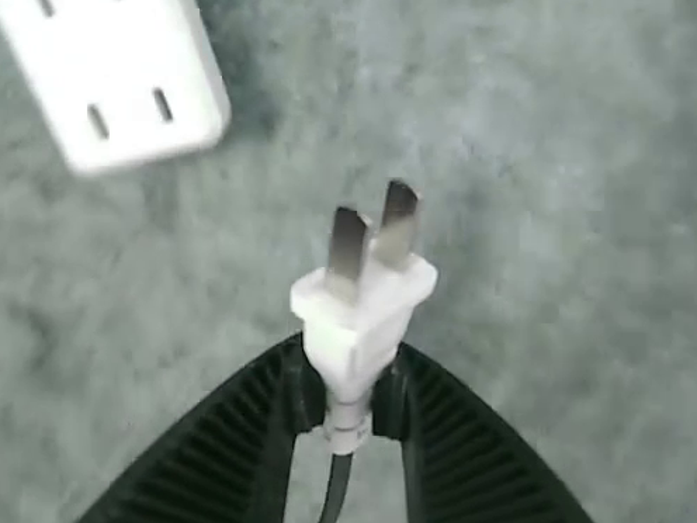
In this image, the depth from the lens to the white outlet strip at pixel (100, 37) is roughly 11cm.
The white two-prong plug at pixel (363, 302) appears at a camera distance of 11cm.
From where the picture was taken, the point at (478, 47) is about 14cm away.
